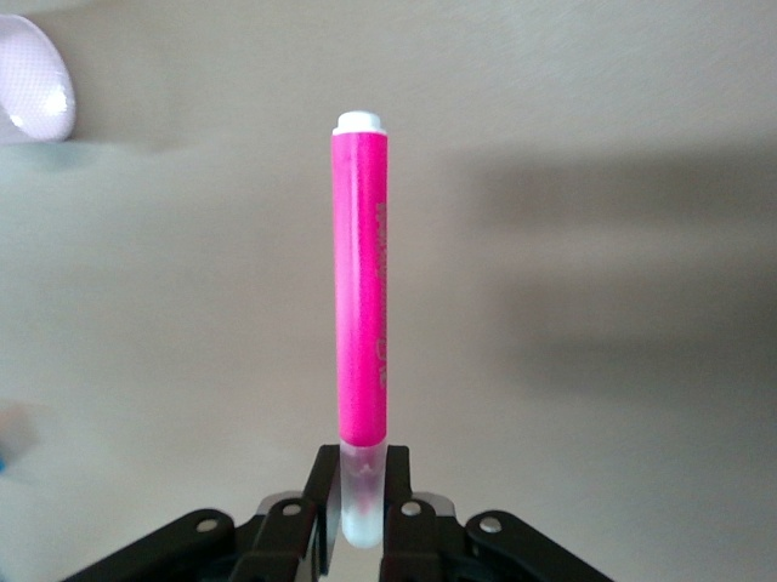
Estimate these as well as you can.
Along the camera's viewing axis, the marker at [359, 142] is 12 cm out.
